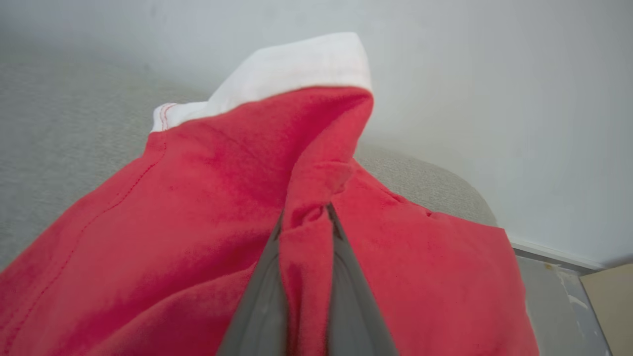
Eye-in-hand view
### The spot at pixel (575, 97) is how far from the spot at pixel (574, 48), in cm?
roughly 7.4 cm

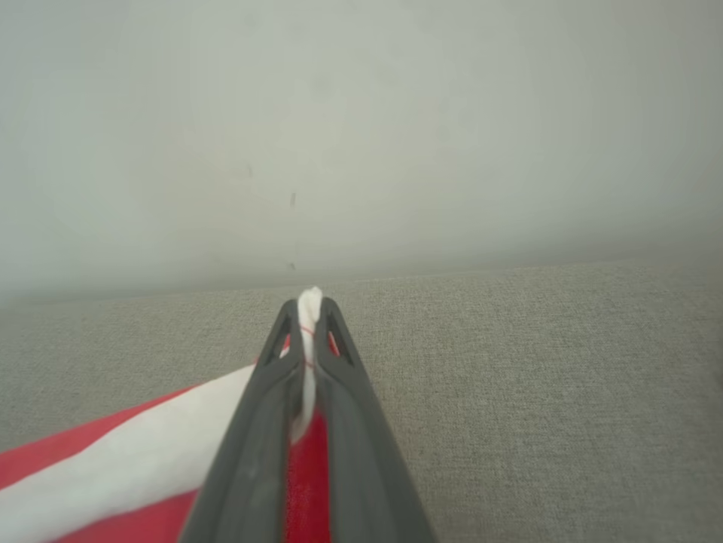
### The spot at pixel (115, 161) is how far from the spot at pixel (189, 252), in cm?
roughly 11.9 cm

